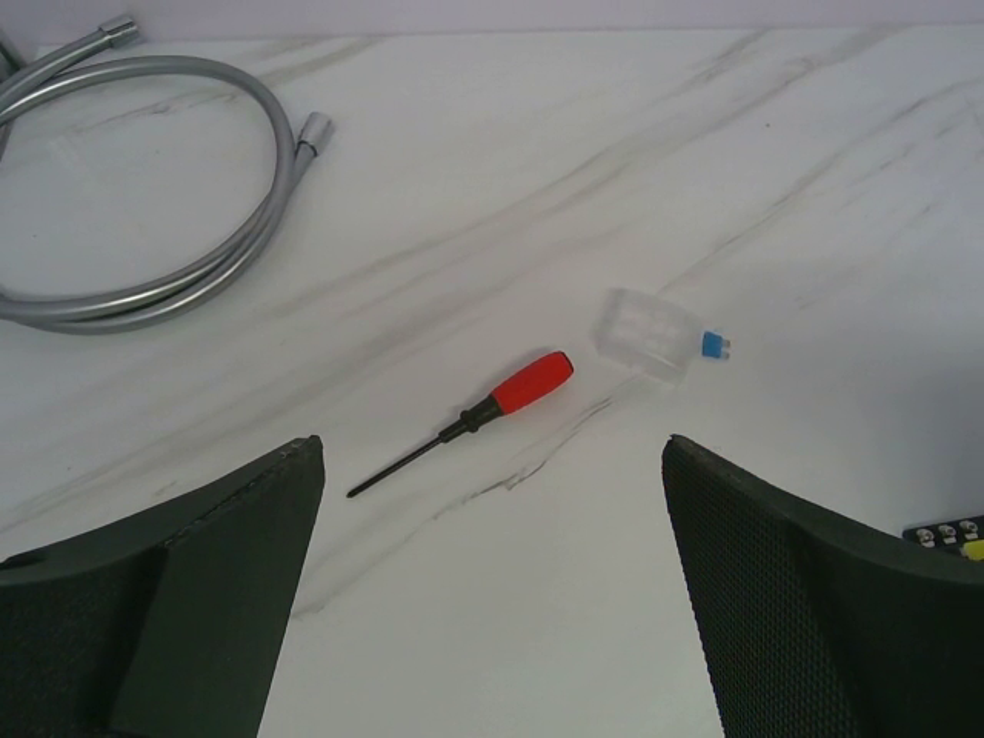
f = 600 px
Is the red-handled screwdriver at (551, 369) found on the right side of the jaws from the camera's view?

yes

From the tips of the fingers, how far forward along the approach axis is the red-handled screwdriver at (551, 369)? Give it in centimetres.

17.2 centimetres forward.

